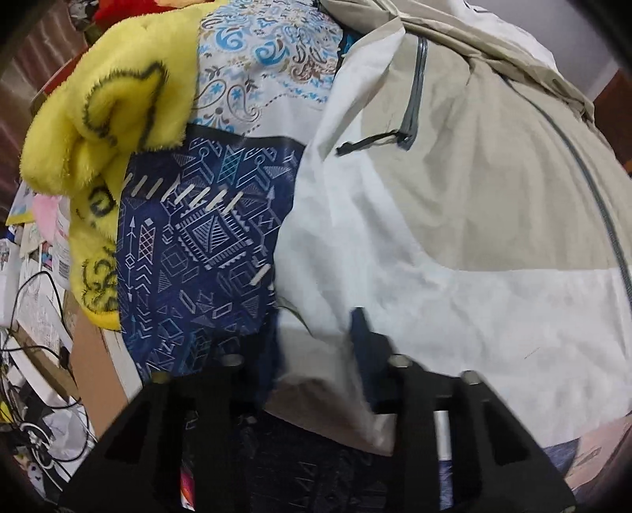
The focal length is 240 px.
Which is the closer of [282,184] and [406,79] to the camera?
[282,184]

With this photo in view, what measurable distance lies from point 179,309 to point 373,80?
21.9cm

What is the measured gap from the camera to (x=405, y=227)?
5.10 inches

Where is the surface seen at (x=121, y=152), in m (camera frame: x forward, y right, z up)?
(0.089, -0.104, 0.055)

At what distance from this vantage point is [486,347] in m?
0.110

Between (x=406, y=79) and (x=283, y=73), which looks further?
(x=406, y=79)

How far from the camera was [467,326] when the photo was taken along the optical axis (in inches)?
4.57

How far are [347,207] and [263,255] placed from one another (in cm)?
5.3

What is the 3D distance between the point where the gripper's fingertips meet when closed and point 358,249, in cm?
4.4

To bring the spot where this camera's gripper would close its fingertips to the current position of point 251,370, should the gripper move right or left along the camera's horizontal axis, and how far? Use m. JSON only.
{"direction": "left", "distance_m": 0.023}

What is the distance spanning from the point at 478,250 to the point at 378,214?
6.7cm

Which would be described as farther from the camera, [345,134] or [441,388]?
[345,134]

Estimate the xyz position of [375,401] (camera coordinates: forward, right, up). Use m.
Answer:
(0.064, 0.018, -0.046)

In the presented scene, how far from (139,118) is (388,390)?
157mm

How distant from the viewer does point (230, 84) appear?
0.362 ft

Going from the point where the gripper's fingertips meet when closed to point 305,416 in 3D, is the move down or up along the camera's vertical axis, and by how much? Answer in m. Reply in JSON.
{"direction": "down", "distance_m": 0.052}

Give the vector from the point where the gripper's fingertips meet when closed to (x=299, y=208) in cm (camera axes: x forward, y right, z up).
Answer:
(0.2, -1.0, 6.0)

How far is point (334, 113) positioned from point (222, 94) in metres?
0.074

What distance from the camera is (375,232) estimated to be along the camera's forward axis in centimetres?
13.1

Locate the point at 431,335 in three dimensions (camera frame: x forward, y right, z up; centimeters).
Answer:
(11.7, 6.2, -4.4)

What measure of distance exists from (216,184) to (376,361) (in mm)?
116

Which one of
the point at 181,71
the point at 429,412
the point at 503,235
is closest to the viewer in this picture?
the point at 429,412

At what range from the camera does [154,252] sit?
0.112 meters

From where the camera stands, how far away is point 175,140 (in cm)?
10.3

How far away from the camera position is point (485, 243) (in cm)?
12.1

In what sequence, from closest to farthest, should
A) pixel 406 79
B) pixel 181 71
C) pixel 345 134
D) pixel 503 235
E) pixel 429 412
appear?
1. pixel 429 412
2. pixel 181 71
3. pixel 503 235
4. pixel 345 134
5. pixel 406 79

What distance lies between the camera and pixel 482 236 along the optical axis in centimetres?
12.1
